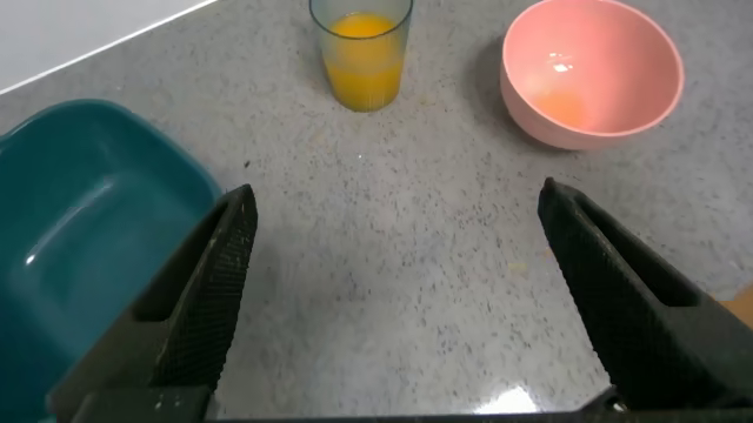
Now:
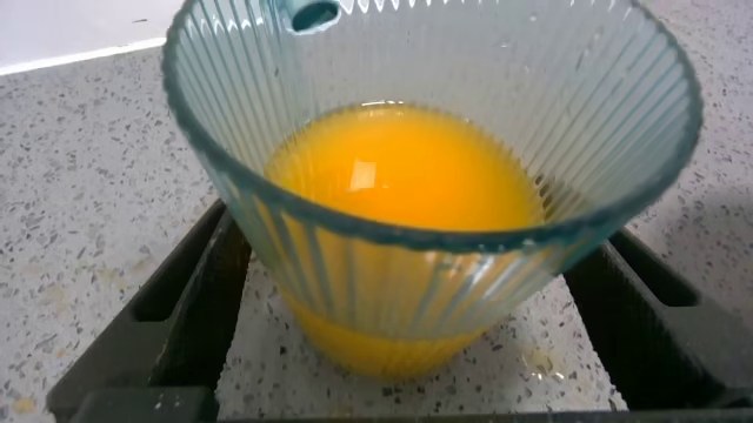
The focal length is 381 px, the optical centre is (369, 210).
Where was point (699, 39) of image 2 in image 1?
out of view
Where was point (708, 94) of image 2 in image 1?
out of view
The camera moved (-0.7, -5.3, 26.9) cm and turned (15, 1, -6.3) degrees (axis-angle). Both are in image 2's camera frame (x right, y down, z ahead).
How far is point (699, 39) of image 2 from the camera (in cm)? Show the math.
Match in image 1: out of view, so can't triangulate
Estimated depth ≈ 25.7 cm
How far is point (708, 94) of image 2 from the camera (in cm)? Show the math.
Match in image 1: out of view, so can't triangulate
Estimated depth ≈ 22.3 cm
